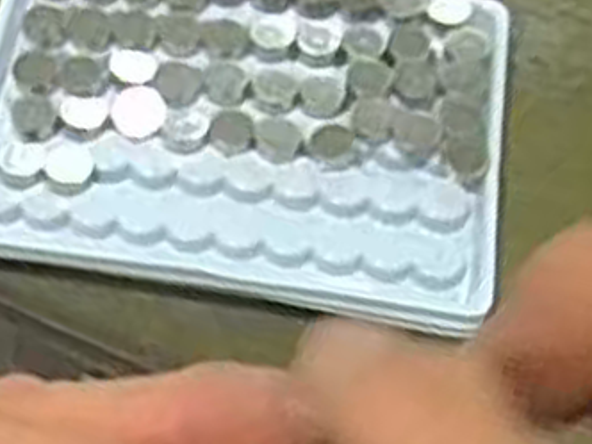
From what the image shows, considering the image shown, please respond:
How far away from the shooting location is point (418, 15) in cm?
35.1

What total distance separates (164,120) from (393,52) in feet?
0.20

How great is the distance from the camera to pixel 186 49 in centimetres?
34.0

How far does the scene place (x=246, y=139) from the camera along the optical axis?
1.083 ft

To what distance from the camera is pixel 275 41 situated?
343 millimetres

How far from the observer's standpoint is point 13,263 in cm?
32.0

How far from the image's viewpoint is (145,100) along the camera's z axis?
1.089 ft

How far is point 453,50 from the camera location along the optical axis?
34.7cm

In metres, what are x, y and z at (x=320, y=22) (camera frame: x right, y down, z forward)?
(0.006, -0.051, 0.348)

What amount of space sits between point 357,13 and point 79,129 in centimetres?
7.8

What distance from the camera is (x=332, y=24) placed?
348 mm

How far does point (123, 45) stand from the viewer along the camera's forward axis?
33.9cm

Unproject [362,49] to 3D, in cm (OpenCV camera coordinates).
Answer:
(1.7, -4.4, 34.5)

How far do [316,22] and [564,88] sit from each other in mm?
71

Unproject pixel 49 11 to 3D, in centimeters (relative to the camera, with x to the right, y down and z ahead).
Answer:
(-6.3, -5.4, 34.3)
